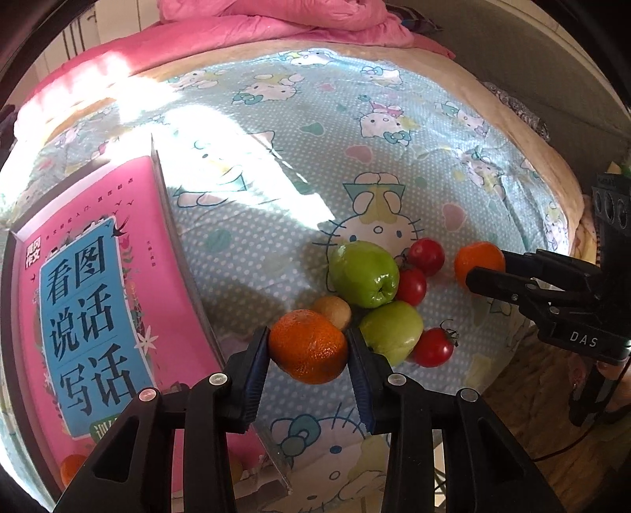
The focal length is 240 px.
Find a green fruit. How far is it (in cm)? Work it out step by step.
Location: (362, 271)
Opposite edges: (329, 274), (398, 274)
Span in the image = 398 - 329 = 69 px
Physical span ~ 4.4 cm
Distance from the camera = focal length * physical span / span in the image = 240 * 4.4 / 69 = 15.3 cm
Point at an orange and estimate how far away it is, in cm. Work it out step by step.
Location: (305, 344)
Opposite edges: (278, 320), (338, 375)
Span in the image = sqrt((338 - 278)**2 + (375 - 320)**2) = 81 px
Physical span ~ 3.7 cm
Distance from the camera = focal length * physical span / span in the image = 240 * 3.7 / 81 = 11.0 cm
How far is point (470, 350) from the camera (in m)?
0.16
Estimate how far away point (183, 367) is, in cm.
12.9
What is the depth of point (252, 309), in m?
0.16
